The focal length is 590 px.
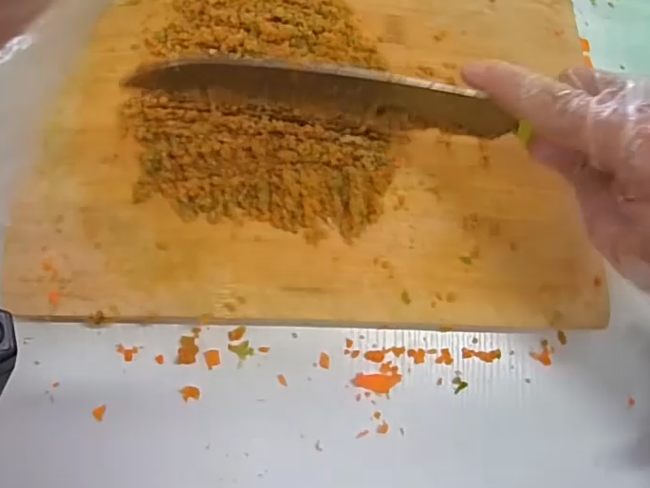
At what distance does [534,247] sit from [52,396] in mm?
257

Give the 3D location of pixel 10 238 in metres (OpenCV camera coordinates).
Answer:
(-0.150, -0.007, 0.253)

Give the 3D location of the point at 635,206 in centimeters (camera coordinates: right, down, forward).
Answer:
(12.5, -1.9, 21.3)

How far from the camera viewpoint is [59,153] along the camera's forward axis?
0.867ft

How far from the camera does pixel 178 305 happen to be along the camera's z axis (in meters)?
0.258

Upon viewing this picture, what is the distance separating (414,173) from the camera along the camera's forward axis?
289mm

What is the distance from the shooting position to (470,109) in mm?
257

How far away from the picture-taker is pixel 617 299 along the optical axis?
1.046 feet

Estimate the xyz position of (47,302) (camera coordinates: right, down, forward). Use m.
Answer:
(-0.128, 0.024, 0.248)

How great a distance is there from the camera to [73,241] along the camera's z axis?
0.843 feet

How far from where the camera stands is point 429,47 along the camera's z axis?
304 mm

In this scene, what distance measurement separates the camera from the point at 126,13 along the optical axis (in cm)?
28.4

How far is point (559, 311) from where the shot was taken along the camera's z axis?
288mm
